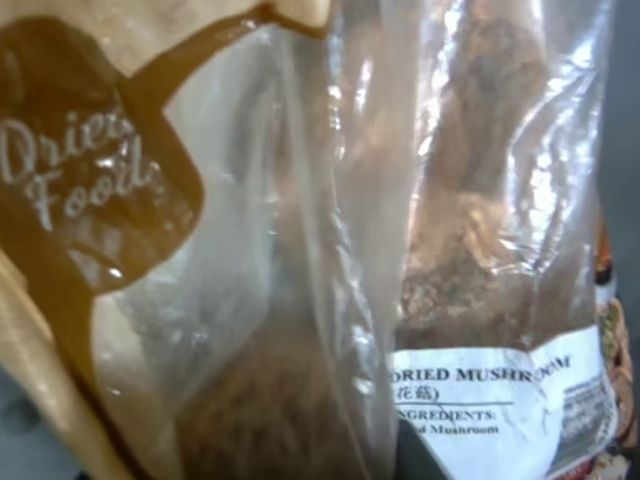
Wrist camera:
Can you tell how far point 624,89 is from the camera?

12.9 centimeters

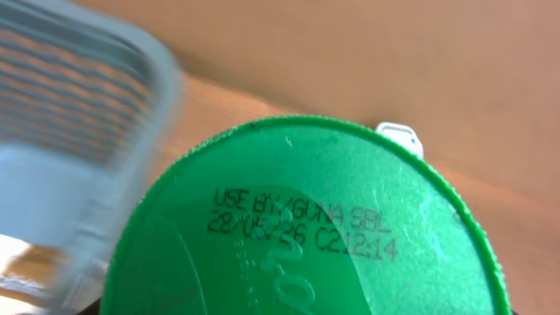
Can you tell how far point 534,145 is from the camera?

58.9 centimeters

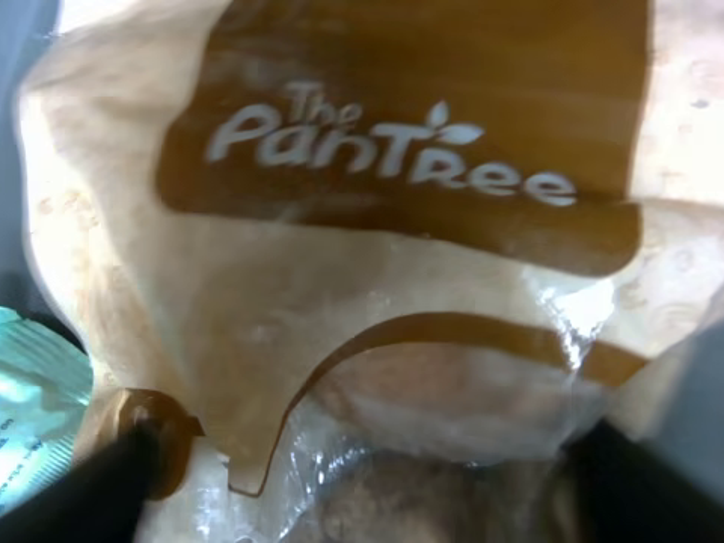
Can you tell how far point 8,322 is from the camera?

11.8 centimeters

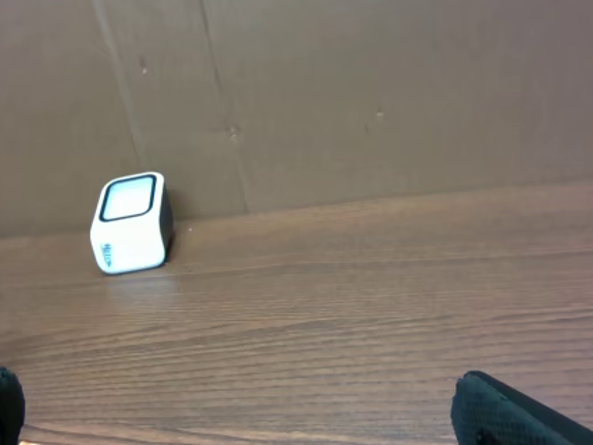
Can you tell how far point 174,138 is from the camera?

62.4 centimeters

